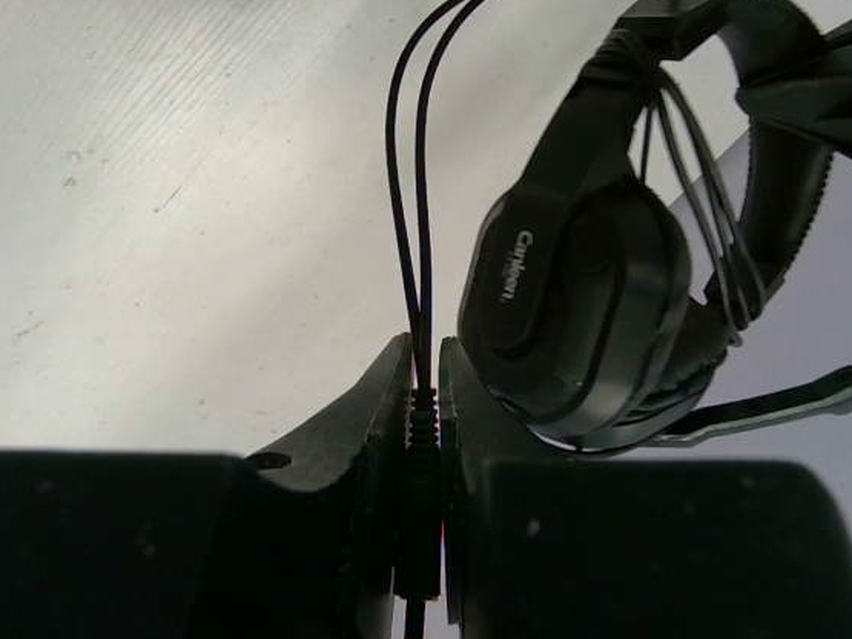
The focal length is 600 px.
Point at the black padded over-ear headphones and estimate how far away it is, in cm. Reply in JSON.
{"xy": [584, 332], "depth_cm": 18.5}
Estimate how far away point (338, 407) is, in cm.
9.6
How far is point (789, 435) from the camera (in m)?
0.646
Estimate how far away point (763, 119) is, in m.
0.267
